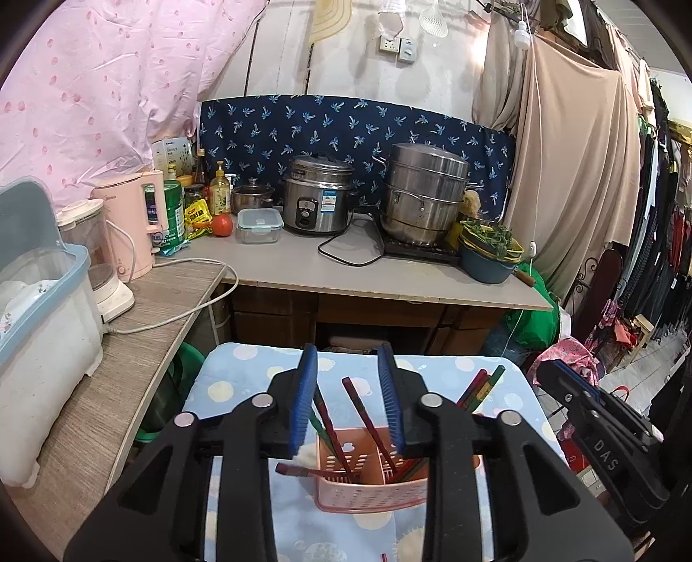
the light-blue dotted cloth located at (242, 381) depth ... 41.7cm
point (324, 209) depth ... 85.5cm
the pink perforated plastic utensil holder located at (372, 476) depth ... 23.2cm
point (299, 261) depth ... 74.3cm
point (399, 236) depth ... 86.7cm
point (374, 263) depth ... 80.6cm
